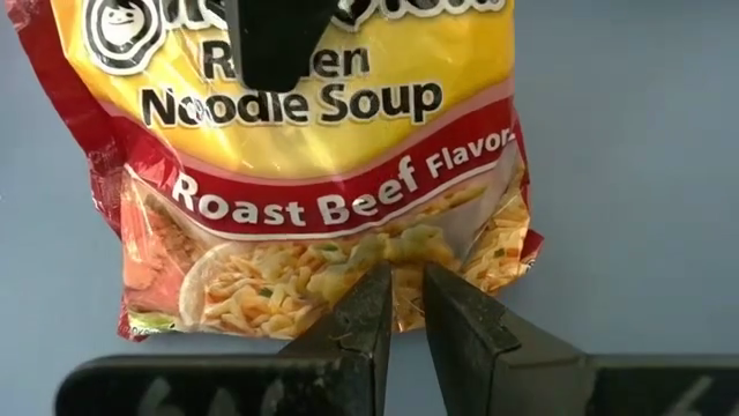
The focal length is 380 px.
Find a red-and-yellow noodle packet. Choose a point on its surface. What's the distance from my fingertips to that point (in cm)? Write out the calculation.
Where the fingertips would meet: pixel (407, 277), depth ≈ 11.0 cm
Red-and-yellow noodle packet: pixel (312, 162), depth ≈ 9.2 cm
Forward = object depth - fingertip depth = 9.2 - 11.0 = -1.8 cm
Right of the fingertips ≈ -2.5 cm
Down from the fingertips ≈ -3.1 cm
Straight-line distance = √(forward² + right² + down²) = √((-1.8)² + (-2.5)² + (-3.1)²) = 4.4 cm
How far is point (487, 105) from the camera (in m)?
0.092
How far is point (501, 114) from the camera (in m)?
0.094
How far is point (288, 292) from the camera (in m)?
0.105
